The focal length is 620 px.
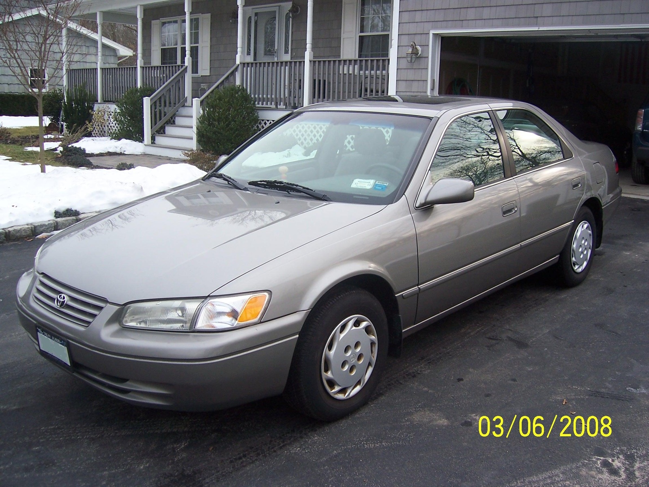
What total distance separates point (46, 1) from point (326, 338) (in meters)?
14.8

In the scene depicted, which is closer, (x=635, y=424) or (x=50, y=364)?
(x=635, y=424)

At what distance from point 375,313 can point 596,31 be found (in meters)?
8.26

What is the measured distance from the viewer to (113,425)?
10.5 feet

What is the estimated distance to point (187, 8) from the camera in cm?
1502

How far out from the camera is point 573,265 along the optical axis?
524 cm

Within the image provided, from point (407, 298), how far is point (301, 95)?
10.8 meters

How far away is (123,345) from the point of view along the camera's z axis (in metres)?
2.69

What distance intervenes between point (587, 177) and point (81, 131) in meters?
13.3

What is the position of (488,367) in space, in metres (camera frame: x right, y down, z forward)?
(1.03, 0.78, 3.89)

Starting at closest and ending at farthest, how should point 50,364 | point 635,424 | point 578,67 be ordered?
point 635,424, point 50,364, point 578,67

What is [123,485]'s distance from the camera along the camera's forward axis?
2.69 m

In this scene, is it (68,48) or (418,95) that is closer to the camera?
(418,95)

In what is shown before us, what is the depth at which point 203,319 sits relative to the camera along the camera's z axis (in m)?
2.67

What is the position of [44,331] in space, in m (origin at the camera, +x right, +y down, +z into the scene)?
(-1.38, 0.43, 3.04)

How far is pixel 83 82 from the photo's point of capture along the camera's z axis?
61.8ft

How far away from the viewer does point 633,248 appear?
670cm

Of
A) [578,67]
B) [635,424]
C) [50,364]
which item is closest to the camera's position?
[635,424]

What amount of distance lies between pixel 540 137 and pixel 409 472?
3113 millimetres

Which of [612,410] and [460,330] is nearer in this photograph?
[612,410]

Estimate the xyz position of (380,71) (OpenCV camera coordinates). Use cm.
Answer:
(104, -317, 1141)

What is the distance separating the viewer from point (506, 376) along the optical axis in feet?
12.3

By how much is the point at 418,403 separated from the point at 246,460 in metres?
1.04
